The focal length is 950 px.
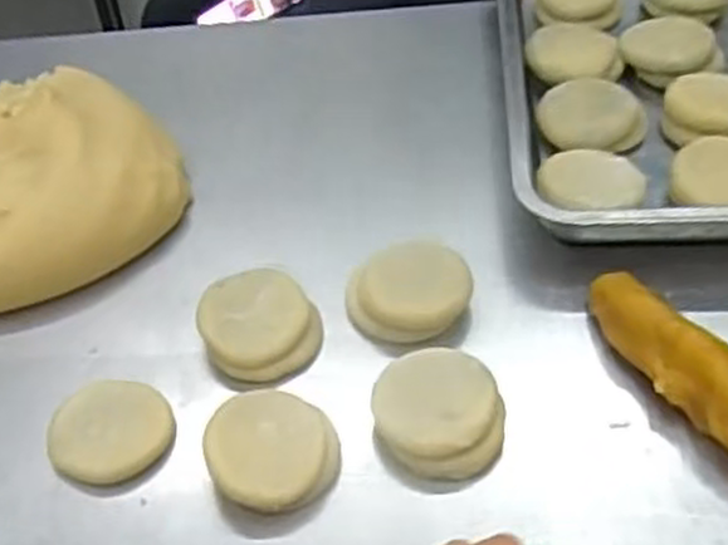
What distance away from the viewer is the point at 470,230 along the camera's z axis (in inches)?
24.92

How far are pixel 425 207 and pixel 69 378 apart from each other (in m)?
0.261

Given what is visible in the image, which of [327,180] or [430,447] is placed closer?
[430,447]

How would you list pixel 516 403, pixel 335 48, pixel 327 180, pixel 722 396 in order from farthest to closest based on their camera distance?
pixel 335 48 → pixel 327 180 → pixel 516 403 → pixel 722 396

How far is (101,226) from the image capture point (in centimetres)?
60.1

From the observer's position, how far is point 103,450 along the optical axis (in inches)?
20.14

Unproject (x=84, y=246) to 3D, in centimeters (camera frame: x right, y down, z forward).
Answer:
(-17.8, -1.6, 59.8)

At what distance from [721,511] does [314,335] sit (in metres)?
0.234

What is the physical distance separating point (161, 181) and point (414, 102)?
0.211 metres

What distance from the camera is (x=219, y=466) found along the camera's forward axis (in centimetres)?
48.2

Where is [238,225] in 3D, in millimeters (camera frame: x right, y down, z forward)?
(-86, -32, 644)

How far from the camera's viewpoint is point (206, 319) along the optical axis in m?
0.546

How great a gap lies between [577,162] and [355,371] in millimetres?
201

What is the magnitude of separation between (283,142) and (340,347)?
0.202m

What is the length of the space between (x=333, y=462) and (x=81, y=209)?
0.235m

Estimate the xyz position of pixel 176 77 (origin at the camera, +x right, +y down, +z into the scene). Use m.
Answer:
(-0.152, -0.159, 0.765)

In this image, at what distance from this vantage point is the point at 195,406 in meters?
0.540

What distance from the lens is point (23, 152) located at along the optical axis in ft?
2.032

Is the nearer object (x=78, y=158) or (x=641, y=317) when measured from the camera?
(x=641, y=317)

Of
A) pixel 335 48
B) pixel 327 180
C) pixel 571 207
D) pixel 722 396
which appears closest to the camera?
pixel 722 396

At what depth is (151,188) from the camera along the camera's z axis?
61.5 centimetres

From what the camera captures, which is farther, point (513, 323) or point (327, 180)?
point (327, 180)

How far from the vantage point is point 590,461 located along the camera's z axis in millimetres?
502
